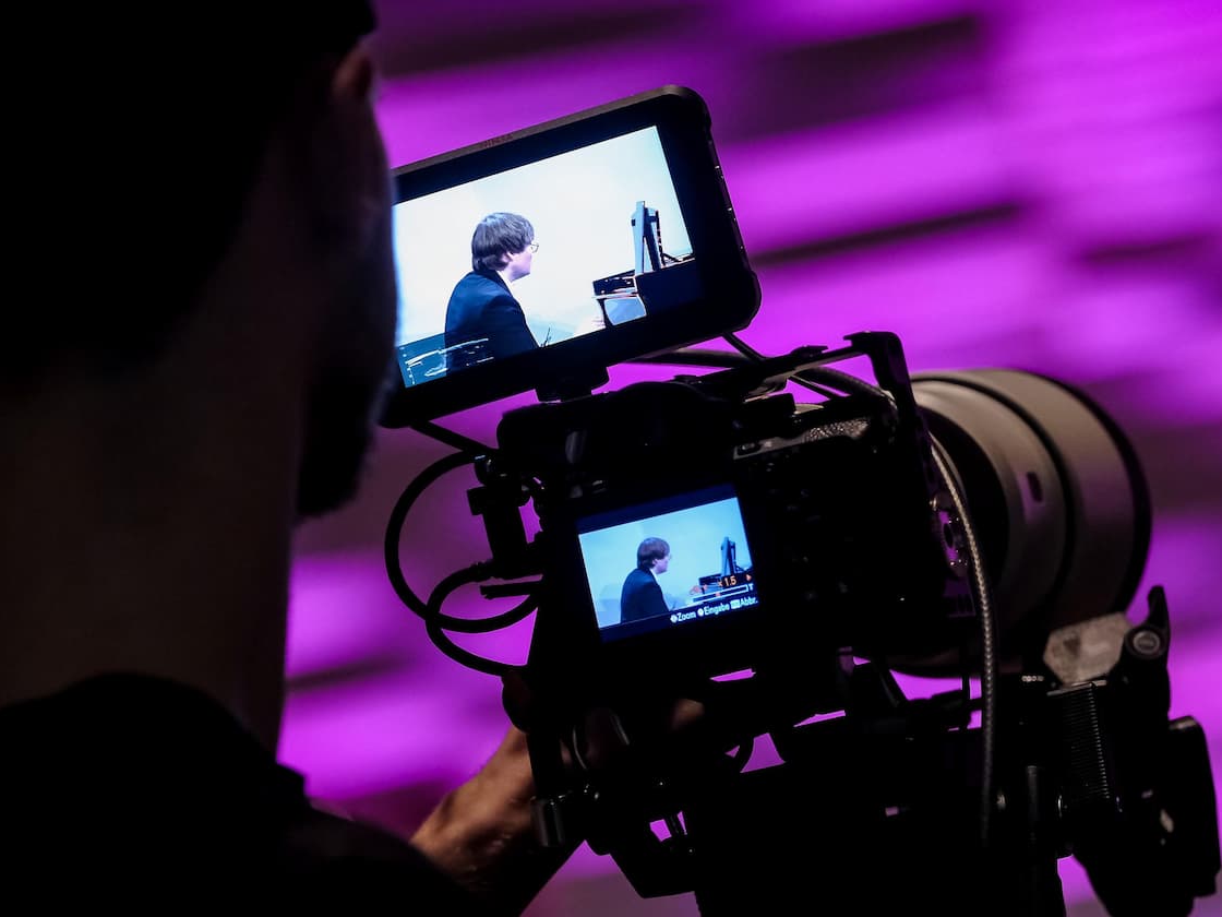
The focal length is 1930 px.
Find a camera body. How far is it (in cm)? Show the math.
Position in the image: (740, 521)
Edge pixels: (541, 525), (948, 521)
Size in pixels = √((948 - 541)² + (525 - 521)²) = 407 px
Actual size ≈ 12.6 cm
Distance = focal length × actual size / size in pixels = 1930 × 12.6 / 407 = 59.7 cm
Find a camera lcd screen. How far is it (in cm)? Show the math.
Position in the image: (541, 255)
Edge pixels: (402, 310), (677, 204)
Size in pixels = √((677 - 402)² + (310 - 204)²) = 295 px
Actual size ≈ 9.8 cm
Distance = focal length × actual size / size in pixels = 1930 × 9.8 / 295 = 64.1 cm
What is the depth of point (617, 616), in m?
0.603
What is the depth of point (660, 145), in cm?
62.6
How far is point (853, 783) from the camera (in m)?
0.606
